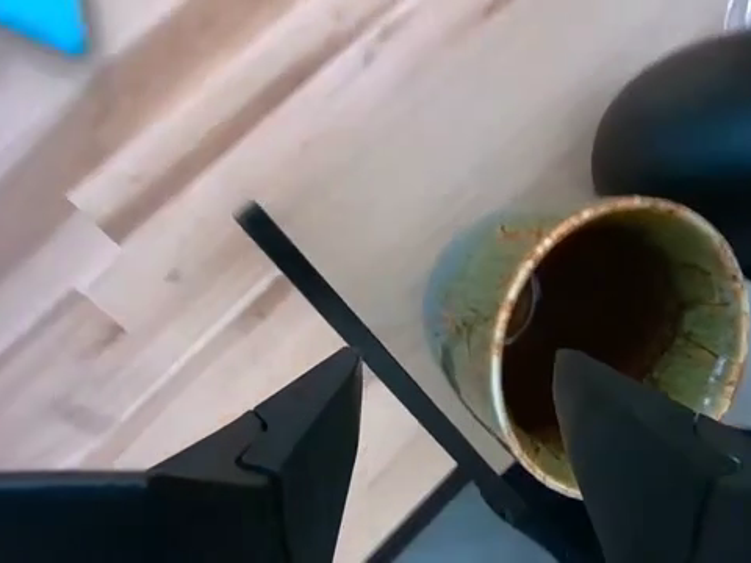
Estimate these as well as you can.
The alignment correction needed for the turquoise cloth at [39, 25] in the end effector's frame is 24.0 cm to the left and 10.0 cm up.
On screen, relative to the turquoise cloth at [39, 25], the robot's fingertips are lower.
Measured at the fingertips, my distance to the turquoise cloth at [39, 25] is 35.2 cm.
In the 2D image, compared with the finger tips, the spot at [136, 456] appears lower.
